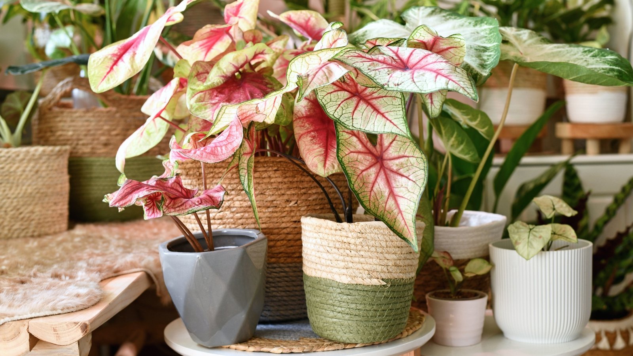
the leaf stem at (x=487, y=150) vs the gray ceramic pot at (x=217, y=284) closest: The gray ceramic pot.
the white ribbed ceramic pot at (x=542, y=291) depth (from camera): 110cm.
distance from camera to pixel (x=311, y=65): 89cm.
